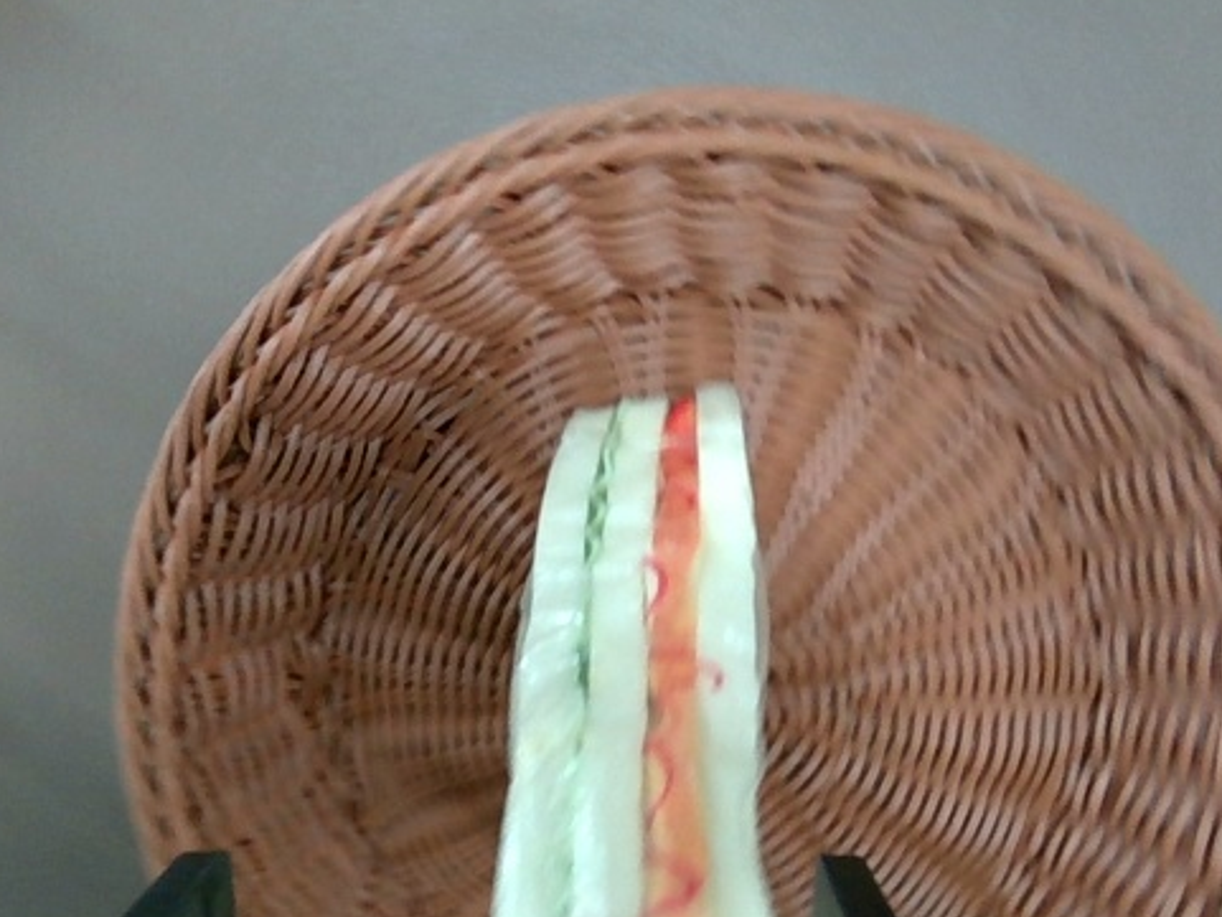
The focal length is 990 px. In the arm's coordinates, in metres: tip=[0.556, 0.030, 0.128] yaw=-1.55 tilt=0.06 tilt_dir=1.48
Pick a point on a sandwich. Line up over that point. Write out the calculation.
Sandwich: at (633, 717)
Spot straight below the gripper: (542, 828)
Offset right in the picture ≈ 0.016 m
Offset up in the picture ≈ 0.015 m
Picture right, in the arm's axes = (cos(yaw), sin(yaw)) = (cos(-1.55), sin(-1.55)) = (0.021, -1.000)
Picture up, in the arm's axes = (-sin(yaw), cos(yaw)) = (1.000, 0.021)
Move = offset right × picture right + offset up × picture up = 0.016 × (0.021, -1.000) + 0.015 × (1.000, 0.021) = (0.015, -0.016) m
Goal = tip + move = (0.556, 0.030) + (0.015, -0.016) = (0.571, 0.014) m
Length of the move = √(0.015² + (-0.016)²) = 0.022 m
Already lined up (within 0.02 m)? 0.022 ≥ 0.02, so no
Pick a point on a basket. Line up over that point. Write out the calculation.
Basket: at (1004, 443)
Spot straight below the gripper: (542, 828)
Offset right in the picture ≈ 0.114 m
Offset up in the picture ≈ 0.064 m
Picture right, in the arm's axes = (cos(yaw), sin(yaw)) = (cos(-1.55), sin(-1.55)) = (0.021, -1.000)
Picture up, in the arm's axes = (-sin(yaw), cos(yaw)) = (1.000, 0.021)
Move = offset right × picture right + offset up × picture up = 0.114 × (0.021, -1.000) + 0.064 × (1.000, 0.021) = (0.066, -0.113) m
Goal = tip + move = (0.556, 0.030) + (0.066, -0.113) = (0.622, -0.083) m
Length of the move = √(0.066² + (-0.113)²) = 0.131 m
Already lined up (within 0.02 m)? 0.131 ≥ 0.02, so no
